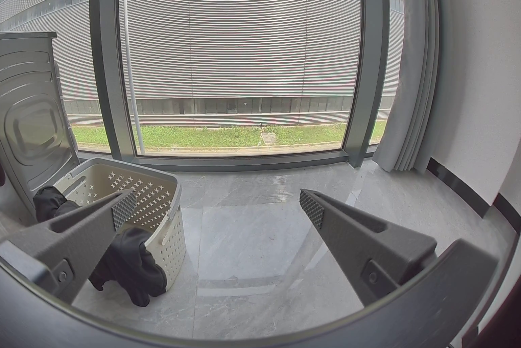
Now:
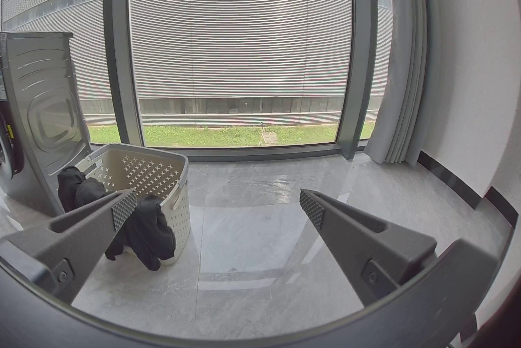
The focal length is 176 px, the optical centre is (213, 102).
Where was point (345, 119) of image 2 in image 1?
[353, 122]
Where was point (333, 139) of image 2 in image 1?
[338, 144]
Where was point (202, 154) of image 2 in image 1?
[199, 163]
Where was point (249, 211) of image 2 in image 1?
[251, 230]
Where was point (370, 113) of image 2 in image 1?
[381, 114]
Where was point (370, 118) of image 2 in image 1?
[380, 118]
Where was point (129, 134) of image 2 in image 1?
[118, 141]
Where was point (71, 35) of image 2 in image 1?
[55, 35]
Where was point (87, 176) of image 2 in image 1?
[67, 197]
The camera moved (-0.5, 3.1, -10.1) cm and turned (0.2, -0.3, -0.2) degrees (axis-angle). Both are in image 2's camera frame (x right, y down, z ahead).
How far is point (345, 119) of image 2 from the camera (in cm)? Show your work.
Match in image 1: (353, 122)
Lens distortion: too large to triangulate
Depth by eye ~ 105.4 cm
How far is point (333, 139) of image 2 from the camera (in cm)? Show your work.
Match in image 1: (338, 144)
Lens distortion: too large to triangulate
Depth by eye ~ 116.0 cm
